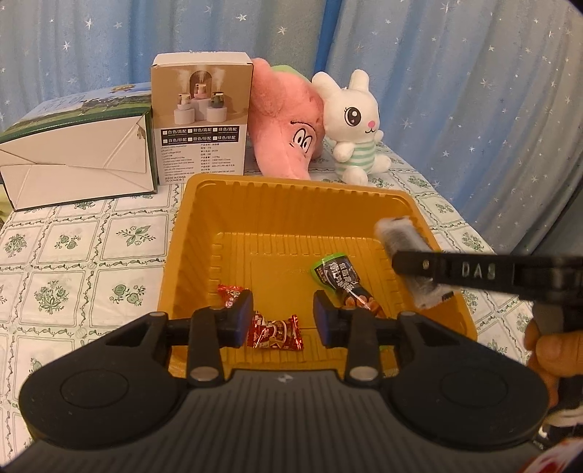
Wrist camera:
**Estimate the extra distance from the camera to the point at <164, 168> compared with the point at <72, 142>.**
3.8 inches

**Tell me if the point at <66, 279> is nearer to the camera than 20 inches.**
yes

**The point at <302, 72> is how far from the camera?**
19.4 inches

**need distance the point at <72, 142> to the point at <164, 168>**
5.7 inches

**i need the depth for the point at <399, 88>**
23.0 inches

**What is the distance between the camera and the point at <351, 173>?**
16.0 inches

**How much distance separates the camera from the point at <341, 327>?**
3.7 inches

